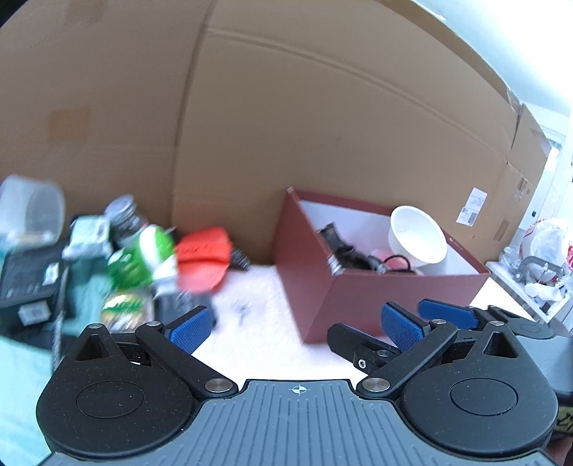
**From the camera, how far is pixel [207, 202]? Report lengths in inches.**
13.9

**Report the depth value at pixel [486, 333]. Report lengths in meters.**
0.075

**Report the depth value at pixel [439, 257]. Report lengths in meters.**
0.397

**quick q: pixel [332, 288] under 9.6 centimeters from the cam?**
No.

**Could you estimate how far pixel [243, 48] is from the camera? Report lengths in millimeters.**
258

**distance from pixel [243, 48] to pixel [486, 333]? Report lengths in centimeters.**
35.0

